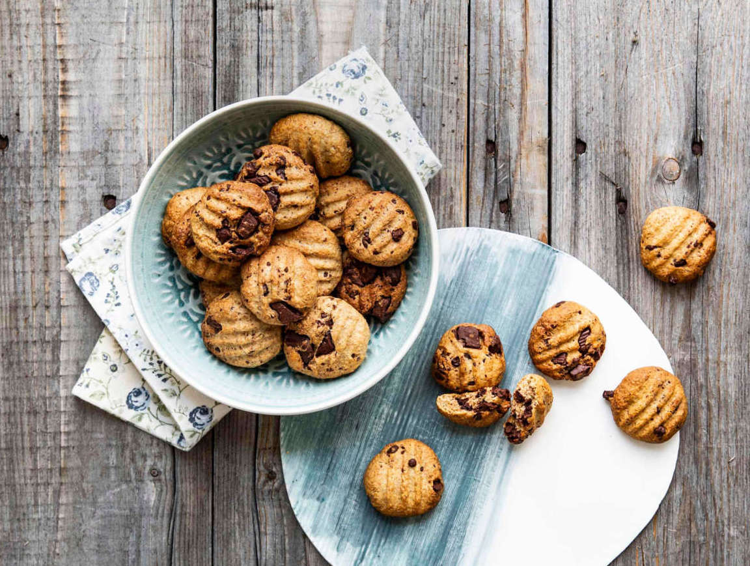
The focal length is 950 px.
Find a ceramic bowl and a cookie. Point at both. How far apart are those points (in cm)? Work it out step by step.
Ceramic bowl: pixel (181, 293), depth ≈ 64.7 cm
Cookie: pixel (327, 340), depth ≈ 61.8 cm
Gap in the image plane ≈ 10.5 cm
Depth gap = 64.7 - 61.8 = 2.9 cm
Total distance = sqrt(gap in the image plane^2 + depth gap^2) = sqrt(10.5^2 + 2.9^2) = 10.9 cm
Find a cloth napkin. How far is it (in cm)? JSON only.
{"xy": [105, 281], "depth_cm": 69.8}
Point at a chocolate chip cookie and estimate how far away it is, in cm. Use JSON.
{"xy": [232, 222], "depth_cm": 59.3}
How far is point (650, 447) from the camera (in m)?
0.706
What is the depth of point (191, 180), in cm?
64.2
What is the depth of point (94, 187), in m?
0.717
